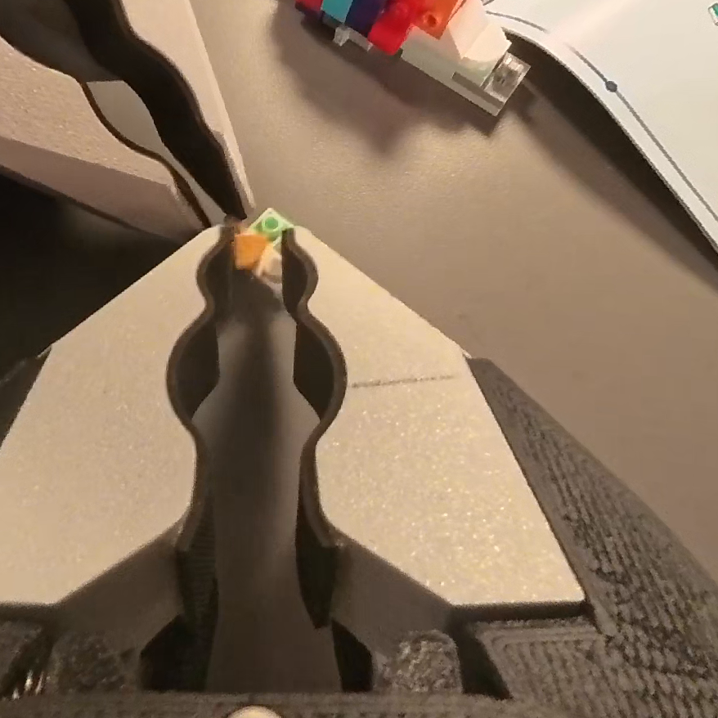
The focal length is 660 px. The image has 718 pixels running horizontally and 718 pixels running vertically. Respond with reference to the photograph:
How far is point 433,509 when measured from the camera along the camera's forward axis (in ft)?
0.255

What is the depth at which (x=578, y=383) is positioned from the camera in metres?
0.173

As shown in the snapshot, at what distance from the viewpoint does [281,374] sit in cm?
15.5

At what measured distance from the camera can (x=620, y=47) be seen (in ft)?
0.613

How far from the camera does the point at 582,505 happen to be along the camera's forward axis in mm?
80

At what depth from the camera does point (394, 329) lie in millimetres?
104

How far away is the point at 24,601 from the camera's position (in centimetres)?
6.3
